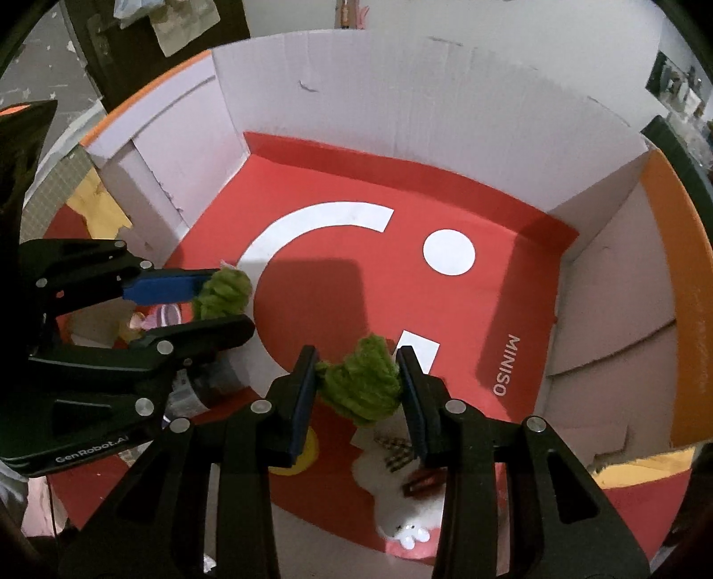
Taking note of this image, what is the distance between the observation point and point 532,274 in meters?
0.138

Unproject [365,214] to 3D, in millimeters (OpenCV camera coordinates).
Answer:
(6, -48, 161)

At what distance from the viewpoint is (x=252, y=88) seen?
127 millimetres

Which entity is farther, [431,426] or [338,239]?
[338,239]

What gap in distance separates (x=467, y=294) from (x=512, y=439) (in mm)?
88

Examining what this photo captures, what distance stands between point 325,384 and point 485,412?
0.077 m

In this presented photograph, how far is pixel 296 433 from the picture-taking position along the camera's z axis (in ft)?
0.230

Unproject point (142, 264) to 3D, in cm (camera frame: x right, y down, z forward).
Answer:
(-11.1, -1.5, 11.3)

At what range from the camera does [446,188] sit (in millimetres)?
158

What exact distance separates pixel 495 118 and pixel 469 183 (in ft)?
0.151

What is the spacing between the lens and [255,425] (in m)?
0.064

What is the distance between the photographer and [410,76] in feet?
0.352

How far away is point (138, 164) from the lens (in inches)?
4.60

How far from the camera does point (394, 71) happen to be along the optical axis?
10.8cm

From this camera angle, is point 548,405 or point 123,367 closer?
point 123,367

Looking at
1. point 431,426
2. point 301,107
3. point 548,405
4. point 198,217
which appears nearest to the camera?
point 431,426

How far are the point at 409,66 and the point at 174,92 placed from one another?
0.145m

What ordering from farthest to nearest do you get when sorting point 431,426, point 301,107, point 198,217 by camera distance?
point 198,217, point 301,107, point 431,426

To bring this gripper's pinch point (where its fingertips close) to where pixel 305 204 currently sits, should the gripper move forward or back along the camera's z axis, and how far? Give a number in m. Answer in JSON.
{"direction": "forward", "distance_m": 0.036}

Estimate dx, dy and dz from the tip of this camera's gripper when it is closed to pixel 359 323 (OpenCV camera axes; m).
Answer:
(0.001, -0.022, 0.005)

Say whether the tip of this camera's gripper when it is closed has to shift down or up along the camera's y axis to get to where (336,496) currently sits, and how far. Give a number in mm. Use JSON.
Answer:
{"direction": "down", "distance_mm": 54}

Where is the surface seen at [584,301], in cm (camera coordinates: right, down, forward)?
(11.9, 0.4, 10.6)

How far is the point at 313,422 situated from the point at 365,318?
0.182 feet

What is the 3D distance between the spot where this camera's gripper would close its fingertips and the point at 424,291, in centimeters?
5.2

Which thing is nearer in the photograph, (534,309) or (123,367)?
(123,367)

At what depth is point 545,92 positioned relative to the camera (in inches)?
3.33

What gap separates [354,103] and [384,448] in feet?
0.580
